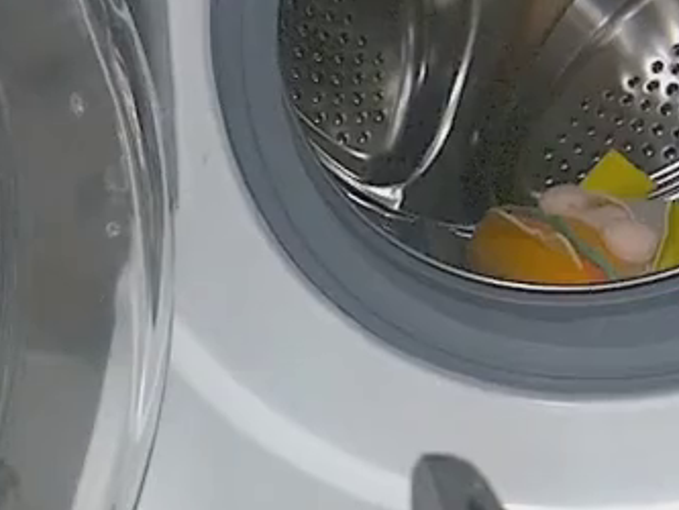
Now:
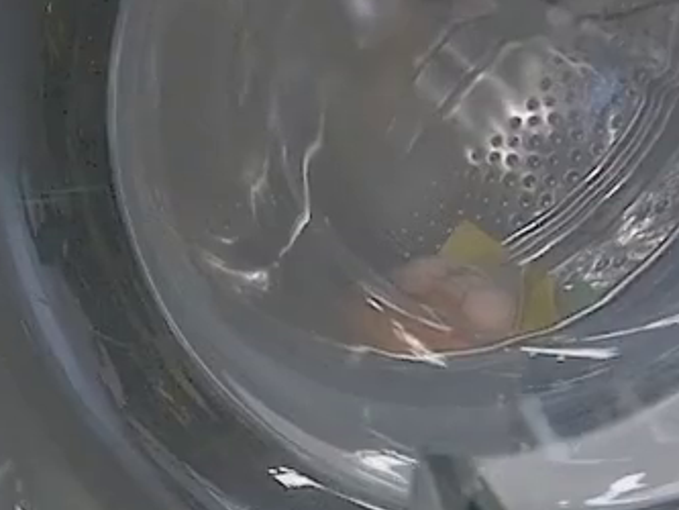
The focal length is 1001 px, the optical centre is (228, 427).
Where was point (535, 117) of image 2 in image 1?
out of view
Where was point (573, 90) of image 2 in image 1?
out of view
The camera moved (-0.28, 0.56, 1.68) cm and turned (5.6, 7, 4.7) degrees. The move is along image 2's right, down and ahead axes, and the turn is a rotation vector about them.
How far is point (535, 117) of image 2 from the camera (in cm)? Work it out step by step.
In image 1: out of view, so can't triangulate
Estimated depth ≈ 43.2 cm
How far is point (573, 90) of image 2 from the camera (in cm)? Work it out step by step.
In image 1: out of view, so can't triangulate
Estimated depth ≈ 42.6 cm
